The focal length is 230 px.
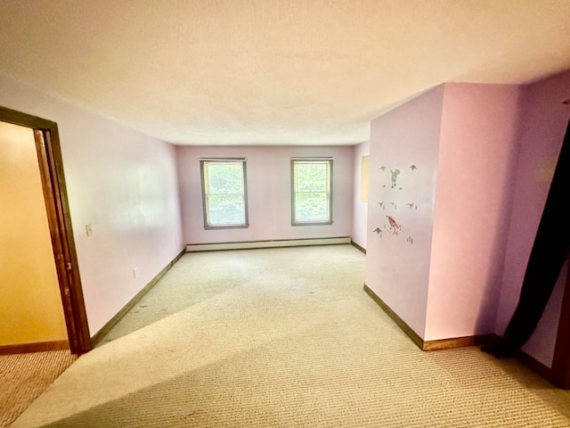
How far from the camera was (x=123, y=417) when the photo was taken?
1483mm

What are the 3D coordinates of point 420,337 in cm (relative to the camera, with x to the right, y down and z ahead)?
(120, 109, 207)

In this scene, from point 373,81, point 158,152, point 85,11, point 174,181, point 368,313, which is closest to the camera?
point 85,11

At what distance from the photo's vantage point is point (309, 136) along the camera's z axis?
389 cm

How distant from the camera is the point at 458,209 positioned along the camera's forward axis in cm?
190

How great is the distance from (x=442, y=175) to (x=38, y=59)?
8.86ft

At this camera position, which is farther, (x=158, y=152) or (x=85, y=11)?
(x=158, y=152)

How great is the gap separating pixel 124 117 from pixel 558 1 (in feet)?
10.5

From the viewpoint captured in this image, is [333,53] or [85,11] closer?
[85,11]

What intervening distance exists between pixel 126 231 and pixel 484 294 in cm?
375

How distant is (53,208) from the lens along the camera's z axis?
6.16ft

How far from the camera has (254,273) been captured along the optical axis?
3.81m

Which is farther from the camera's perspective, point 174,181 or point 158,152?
point 174,181

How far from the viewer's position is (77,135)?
81.9 inches

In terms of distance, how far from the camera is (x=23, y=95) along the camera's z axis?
1.60m

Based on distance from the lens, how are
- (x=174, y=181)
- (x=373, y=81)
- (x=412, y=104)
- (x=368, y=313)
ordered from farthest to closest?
(x=174, y=181)
(x=368, y=313)
(x=412, y=104)
(x=373, y=81)

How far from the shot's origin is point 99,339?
7.36ft

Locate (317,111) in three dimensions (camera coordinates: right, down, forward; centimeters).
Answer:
(33, -104, 236)

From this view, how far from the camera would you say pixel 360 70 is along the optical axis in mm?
1473

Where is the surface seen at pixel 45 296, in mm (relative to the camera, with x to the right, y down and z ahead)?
(-2146, 739, 2094)

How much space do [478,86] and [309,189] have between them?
3551mm

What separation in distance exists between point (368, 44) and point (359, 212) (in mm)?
4015

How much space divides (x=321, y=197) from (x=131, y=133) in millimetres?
3636
